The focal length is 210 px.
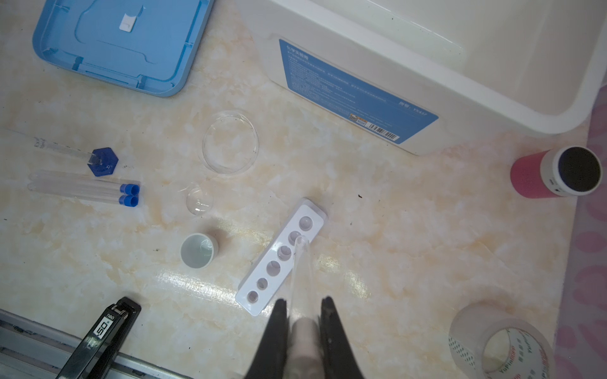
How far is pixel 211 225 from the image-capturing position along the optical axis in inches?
12.46

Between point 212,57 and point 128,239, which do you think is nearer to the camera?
point 128,239

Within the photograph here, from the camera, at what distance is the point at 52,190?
0.321m

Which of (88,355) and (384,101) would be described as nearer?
(384,101)

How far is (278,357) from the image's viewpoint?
0.063 metres

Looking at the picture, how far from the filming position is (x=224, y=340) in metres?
0.302

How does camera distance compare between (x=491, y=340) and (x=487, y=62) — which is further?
(x=491, y=340)

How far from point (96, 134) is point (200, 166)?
171 millimetres

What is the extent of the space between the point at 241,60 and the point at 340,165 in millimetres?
224

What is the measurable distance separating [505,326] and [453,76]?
29.0 cm

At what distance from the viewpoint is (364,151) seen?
0.326 metres

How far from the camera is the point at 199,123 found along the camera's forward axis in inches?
13.05

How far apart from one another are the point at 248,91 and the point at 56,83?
30.7 centimetres

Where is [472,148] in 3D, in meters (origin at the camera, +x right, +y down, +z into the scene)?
(0.261, -0.059, 0.326)

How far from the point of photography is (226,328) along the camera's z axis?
0.303m

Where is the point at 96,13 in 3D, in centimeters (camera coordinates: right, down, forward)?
(-33.1, -26.7, 34.3)

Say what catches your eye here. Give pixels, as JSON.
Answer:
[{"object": "clear tube", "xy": [300, 268]}]

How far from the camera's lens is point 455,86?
0.503 feet
